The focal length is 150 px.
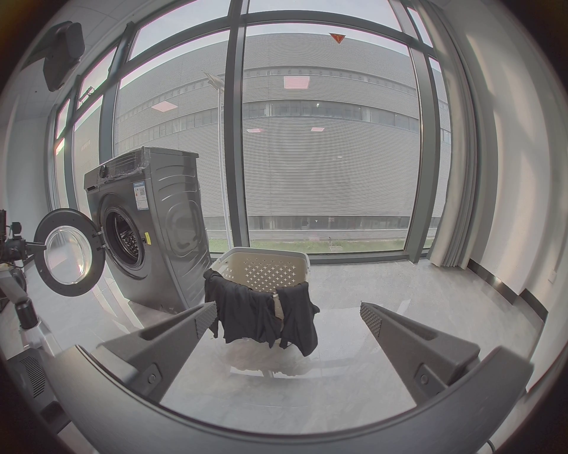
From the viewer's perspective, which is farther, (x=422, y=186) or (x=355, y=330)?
(x=422, y=186)

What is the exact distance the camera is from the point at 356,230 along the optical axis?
1.170 m

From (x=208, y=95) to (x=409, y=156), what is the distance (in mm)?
1609

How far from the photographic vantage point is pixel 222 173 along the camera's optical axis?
3.328 ft

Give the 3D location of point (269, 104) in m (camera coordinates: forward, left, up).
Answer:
(0.874, 0.099, 0.834)

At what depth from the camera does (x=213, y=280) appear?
1.559ft

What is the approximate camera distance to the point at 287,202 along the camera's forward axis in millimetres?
1107

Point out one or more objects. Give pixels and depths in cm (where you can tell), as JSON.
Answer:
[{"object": "clothes", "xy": [257, 311], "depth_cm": 46.2}, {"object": "curtain", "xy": [456, 177]}, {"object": "basket", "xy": [260, 269], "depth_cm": 73.3}]

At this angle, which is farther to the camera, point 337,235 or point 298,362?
point 337,235

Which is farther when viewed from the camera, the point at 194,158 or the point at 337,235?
the point at 337,235

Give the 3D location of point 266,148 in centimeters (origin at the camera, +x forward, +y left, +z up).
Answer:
(98.4, 12.4, 54.0)

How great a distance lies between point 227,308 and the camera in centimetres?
45.7

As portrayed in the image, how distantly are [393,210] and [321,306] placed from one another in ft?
3.129

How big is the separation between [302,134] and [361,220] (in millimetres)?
780

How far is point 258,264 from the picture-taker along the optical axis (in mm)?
727

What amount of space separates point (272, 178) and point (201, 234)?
0.595 metres

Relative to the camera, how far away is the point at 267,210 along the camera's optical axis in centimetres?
113.1

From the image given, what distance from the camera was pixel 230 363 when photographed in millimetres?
472
